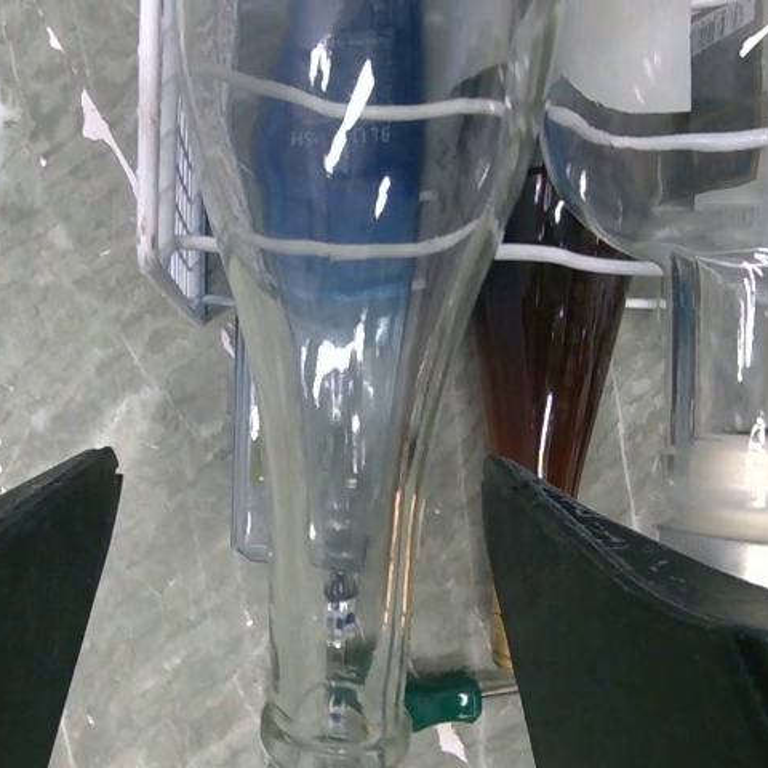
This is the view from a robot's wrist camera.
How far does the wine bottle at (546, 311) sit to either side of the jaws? right by 8 cm
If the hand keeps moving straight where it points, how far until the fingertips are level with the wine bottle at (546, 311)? about 10 cm
